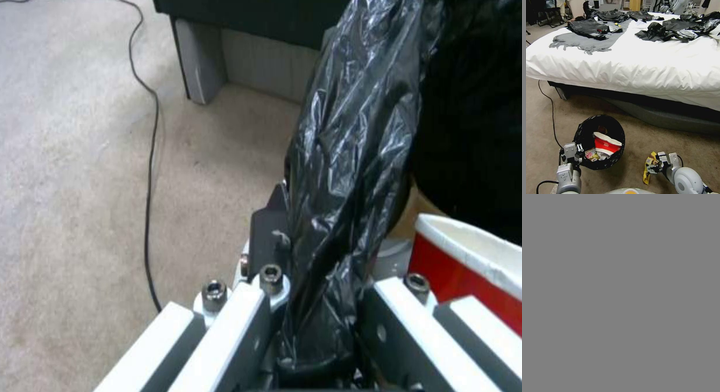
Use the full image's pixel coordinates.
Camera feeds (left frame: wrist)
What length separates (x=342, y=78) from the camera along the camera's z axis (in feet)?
0.41

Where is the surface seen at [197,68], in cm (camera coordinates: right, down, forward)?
(-16.7, -24.9, 74.9)

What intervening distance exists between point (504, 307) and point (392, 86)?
0.12 m

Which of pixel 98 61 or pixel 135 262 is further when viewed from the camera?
pixel 98 61

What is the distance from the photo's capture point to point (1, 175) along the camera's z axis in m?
0.69

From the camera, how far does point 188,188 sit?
25.04 inches

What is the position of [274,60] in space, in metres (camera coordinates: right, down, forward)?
(0.036, -0.268, 0.760)

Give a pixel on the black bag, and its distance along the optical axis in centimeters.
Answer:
[351,160], 11.5 centimeters

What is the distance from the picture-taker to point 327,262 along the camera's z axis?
0.11 m

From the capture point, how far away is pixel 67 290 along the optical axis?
508 millimetres

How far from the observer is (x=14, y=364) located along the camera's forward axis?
1.440 feet

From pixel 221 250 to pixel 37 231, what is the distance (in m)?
0.40

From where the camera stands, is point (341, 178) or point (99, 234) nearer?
point (341, 178)

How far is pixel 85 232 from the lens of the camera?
581 mm

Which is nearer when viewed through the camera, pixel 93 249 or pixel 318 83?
pixel 318 83

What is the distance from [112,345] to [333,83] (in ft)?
1.56

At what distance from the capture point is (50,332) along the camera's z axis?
0.47m

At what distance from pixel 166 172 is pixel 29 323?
1.079 feet
